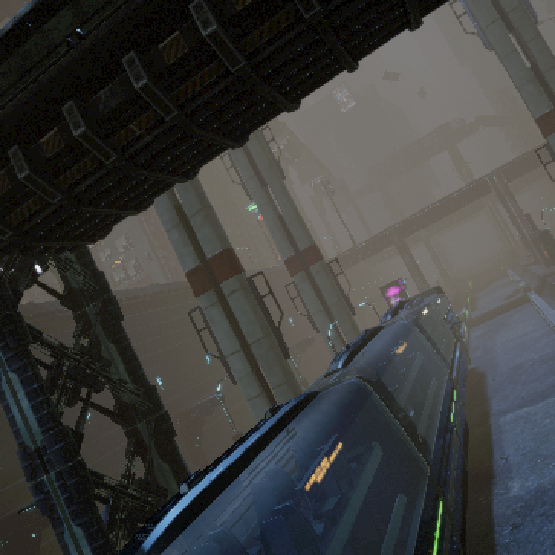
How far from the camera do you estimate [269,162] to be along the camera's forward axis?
28.9 m

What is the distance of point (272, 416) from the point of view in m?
9.05

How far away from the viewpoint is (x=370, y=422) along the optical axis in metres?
11.4

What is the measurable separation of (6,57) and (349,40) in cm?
536

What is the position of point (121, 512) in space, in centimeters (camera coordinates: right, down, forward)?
(-320, 487, 1068)

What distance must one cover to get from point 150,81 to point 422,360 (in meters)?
15.1

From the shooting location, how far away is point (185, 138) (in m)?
8.59

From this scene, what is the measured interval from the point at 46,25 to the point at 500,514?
16009mm

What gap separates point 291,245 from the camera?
28.9 metres

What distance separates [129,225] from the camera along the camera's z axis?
56.9 meters

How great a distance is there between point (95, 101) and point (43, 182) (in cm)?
171

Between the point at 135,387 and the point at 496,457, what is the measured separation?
13266mm

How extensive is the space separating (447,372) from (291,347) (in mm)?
29688

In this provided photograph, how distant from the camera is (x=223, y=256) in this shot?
18.6 metres

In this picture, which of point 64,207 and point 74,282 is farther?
point 74,282

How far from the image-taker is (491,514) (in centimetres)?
1433

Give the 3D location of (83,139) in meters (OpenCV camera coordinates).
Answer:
(-3.09, -2.23, 7.99)

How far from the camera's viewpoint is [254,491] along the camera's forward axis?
9144 millimetres

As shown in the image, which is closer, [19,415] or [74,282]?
[19,415]

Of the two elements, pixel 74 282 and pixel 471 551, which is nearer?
pixel 74 282

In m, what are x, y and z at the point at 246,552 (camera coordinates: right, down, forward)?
(-0.43, 4.15, 7.67)

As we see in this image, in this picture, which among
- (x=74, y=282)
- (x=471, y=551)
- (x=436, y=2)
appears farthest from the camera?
(x=471, y=551)

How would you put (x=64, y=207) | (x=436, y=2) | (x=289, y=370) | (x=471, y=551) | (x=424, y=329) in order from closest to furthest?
(x=436, y=2)
(x=64, y=207)
(x=471, y=551)
(x=289, y=370)
(x=424, y=329)
